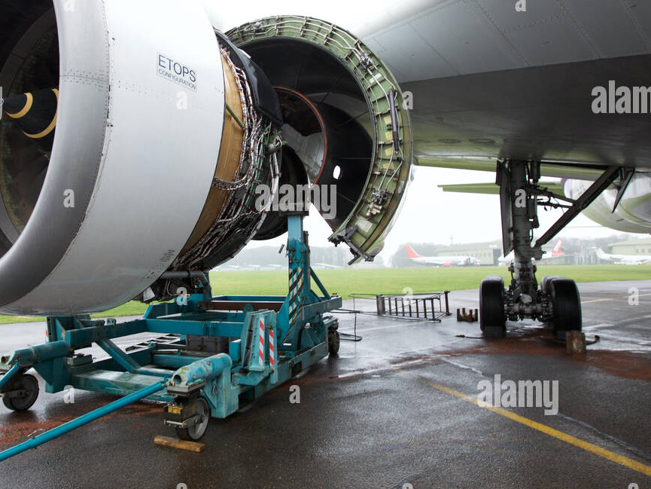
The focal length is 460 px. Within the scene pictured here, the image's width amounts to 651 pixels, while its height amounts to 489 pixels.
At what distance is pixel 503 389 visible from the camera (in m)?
4.97

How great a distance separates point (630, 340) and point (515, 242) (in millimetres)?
2536

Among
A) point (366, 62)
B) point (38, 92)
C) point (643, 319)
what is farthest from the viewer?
point (643, 319)

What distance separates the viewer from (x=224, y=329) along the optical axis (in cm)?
404

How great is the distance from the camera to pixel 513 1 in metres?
3.64

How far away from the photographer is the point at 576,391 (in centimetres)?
491

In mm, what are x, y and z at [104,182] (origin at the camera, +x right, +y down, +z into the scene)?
(-947, -264, 1896)

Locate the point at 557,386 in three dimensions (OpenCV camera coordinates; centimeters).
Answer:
(244, 150, 509)

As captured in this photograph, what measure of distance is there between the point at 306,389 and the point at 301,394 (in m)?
0.17

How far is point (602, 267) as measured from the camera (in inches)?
2954

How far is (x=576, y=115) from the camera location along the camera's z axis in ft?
16.9

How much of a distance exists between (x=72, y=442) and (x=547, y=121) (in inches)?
227

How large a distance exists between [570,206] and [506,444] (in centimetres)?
533

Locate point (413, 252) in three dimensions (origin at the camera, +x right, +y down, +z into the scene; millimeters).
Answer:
(14803, 1236, 79724)

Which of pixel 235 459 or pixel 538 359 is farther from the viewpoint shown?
pixel 538 359

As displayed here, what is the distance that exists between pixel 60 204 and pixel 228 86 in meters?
1.46

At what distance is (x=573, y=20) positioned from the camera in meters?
3.63

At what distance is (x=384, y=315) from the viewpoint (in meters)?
12.5

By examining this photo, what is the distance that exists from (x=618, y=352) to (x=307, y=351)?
494 cm

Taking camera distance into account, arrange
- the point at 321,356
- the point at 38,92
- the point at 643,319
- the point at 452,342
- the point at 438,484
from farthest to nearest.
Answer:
the point at 643,319, the point at 452,342, the point at 321,356, the point at 438,484, the point at 38,92

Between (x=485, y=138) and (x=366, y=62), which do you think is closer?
(x=366, y=62)

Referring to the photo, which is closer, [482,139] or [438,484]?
[438,484]

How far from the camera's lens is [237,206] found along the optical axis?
323cm
